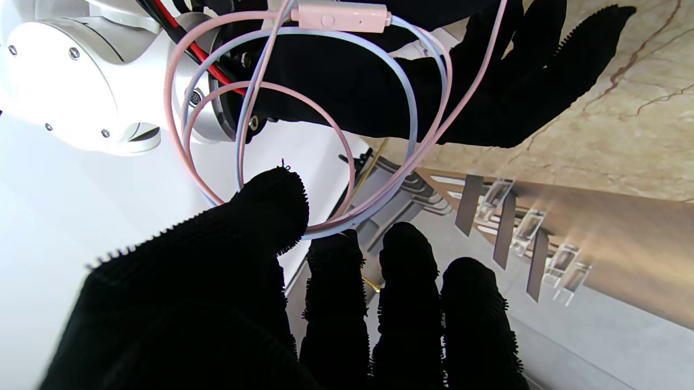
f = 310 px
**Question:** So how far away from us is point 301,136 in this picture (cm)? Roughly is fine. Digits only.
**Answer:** 144

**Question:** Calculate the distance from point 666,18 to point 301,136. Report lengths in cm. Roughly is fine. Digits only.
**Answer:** 132

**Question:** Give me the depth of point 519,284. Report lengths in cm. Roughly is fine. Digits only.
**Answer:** 49

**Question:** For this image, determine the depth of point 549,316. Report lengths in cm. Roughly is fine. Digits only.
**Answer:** 43

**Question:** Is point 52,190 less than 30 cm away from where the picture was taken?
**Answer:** No.

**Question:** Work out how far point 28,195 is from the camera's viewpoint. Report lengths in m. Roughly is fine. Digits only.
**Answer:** 0.71

